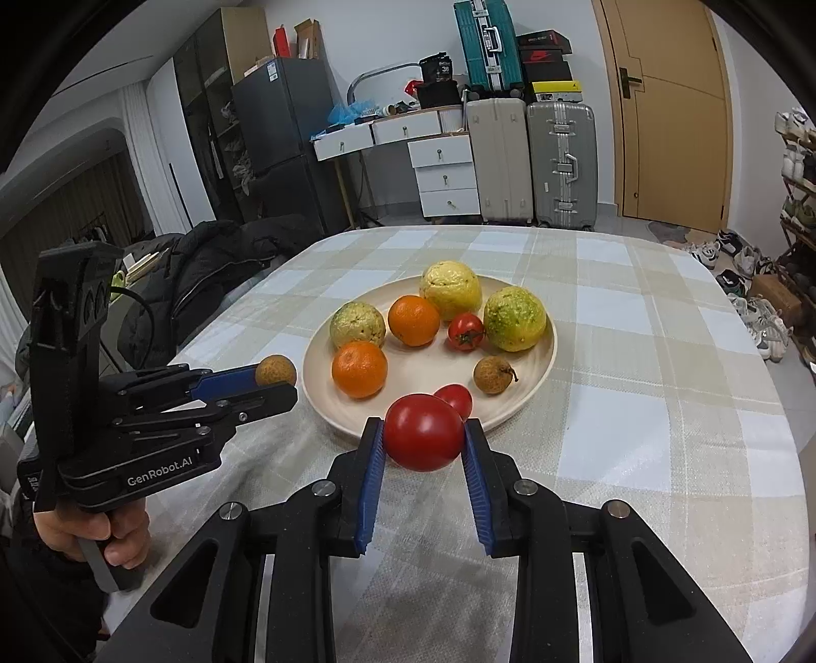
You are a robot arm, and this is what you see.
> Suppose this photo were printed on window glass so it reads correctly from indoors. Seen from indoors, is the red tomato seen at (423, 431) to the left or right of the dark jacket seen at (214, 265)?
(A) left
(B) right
B
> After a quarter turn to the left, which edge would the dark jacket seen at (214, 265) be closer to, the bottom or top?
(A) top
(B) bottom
B
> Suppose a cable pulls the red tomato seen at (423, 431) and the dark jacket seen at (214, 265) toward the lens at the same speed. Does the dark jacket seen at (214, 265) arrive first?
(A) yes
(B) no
B
